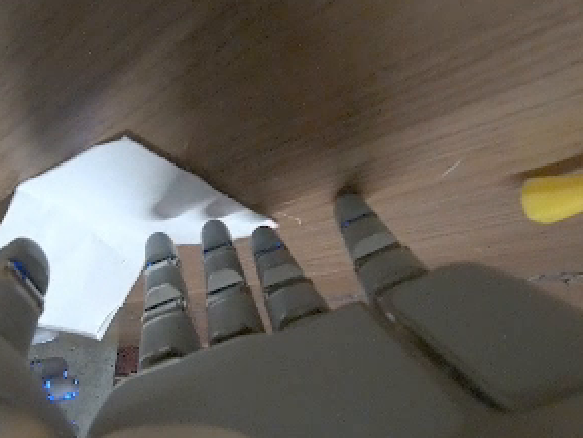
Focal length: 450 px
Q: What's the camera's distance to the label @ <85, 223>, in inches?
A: 8.3in
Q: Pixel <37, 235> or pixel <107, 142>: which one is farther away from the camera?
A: Pixel <37, 235>
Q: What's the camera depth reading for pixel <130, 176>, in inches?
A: 6.8in
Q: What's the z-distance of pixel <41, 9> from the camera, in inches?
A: 3.8in
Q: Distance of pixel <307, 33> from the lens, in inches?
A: 4.5in
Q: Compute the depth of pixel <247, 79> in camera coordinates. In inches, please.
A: 5.0in
